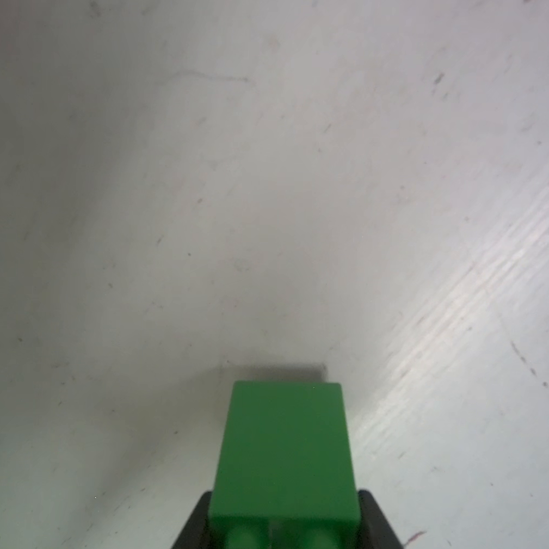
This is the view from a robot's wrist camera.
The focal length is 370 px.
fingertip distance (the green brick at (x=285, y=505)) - 22 mm
